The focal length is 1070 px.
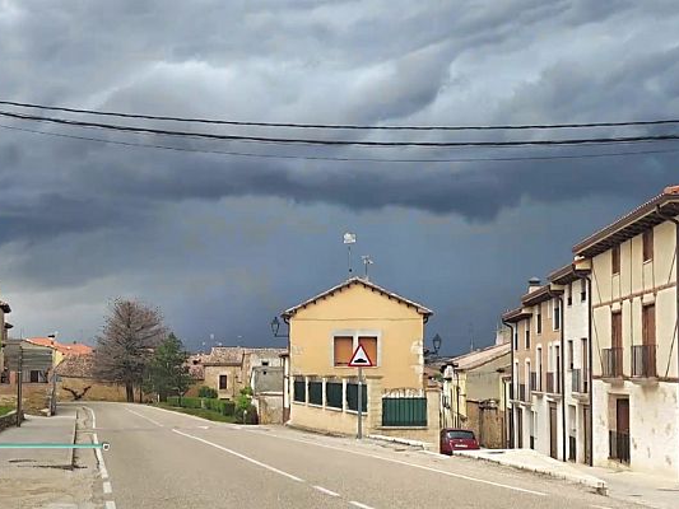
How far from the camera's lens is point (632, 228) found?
2845 cm

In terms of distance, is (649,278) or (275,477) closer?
(275,477)

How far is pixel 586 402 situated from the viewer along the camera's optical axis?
3683 centimetres

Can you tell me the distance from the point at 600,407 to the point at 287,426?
89.5 feet

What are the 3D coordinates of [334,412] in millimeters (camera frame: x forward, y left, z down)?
(49100, 232, 7248)

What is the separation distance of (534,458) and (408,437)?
15.7m

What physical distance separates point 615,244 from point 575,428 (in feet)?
35.1

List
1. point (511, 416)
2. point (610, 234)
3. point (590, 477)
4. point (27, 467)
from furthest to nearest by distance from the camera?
point (511, 416) → point (610, 234) → point (27, 467) → point (590, 477)

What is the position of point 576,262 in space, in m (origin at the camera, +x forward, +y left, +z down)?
(35.53, -7.86, 0.28)

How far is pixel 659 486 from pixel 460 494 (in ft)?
22.8

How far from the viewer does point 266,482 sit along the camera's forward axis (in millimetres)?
20785

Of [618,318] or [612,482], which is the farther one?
[618,318]

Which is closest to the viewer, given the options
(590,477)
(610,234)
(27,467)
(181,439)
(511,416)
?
(590,477)

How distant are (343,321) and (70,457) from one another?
34.8 m

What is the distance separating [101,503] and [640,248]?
56.0 ft

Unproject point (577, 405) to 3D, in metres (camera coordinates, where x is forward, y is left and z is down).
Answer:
(38.77, -8.62, 5.46)

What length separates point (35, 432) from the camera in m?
45.2

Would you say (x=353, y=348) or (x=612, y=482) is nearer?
(x=612, y=482)

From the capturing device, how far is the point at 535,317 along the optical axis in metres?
49.4

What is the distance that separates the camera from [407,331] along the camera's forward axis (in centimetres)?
6183

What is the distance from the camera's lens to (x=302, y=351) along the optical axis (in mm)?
62875

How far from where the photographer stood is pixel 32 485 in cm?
2105

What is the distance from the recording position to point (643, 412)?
28324 mm
